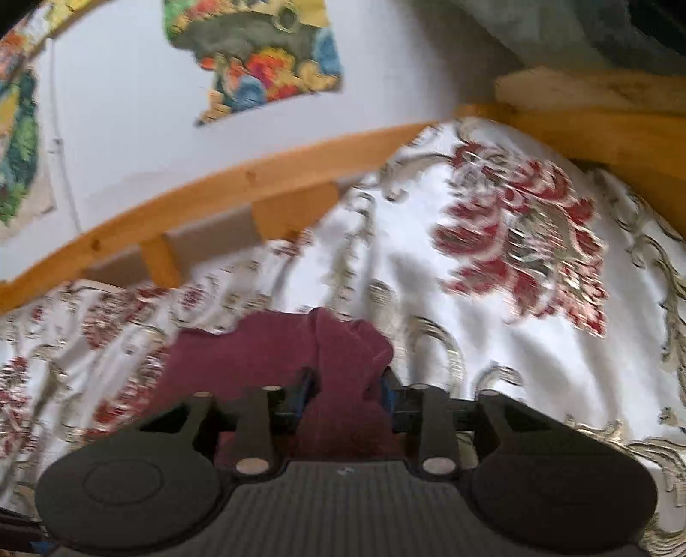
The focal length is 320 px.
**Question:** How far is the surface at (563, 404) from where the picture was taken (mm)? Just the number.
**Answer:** 140

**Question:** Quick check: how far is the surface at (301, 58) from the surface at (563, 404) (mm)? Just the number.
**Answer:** 525

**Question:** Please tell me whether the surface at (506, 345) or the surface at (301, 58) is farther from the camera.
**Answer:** surface at (301, 58)

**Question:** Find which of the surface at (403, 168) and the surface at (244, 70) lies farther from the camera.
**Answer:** surface at (244, 70)

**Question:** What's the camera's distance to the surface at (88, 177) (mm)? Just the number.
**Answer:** 402

